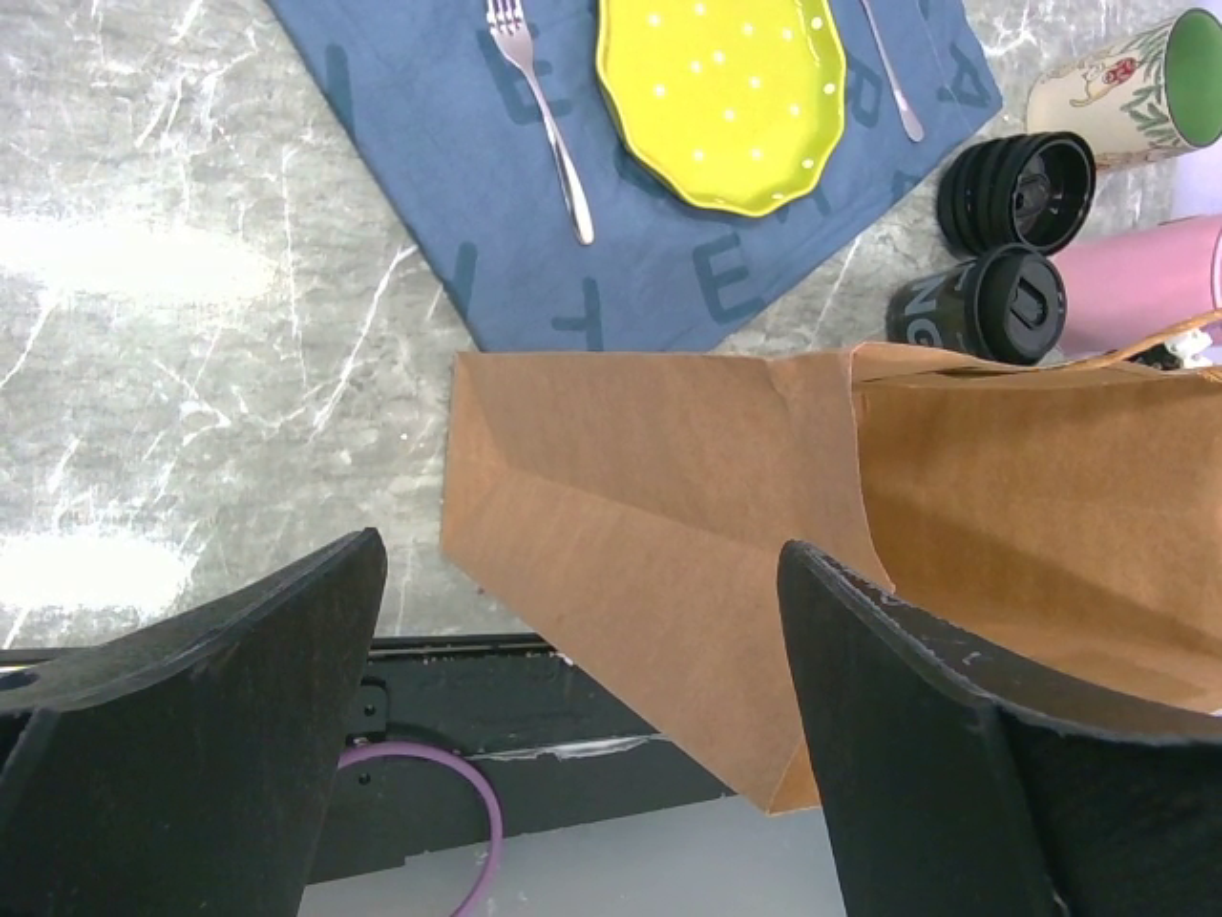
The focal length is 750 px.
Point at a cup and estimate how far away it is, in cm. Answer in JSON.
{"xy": [1142, 96], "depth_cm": 56.6}
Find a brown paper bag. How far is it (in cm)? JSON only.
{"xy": [631, 491], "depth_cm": 27.5}
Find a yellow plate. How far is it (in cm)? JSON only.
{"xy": [722, 90], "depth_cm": 49.8}
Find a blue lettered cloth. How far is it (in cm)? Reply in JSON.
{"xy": [440, 115], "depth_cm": 42.1}
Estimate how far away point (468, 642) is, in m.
0.460
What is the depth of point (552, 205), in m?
0.455
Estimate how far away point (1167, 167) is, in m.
0.750
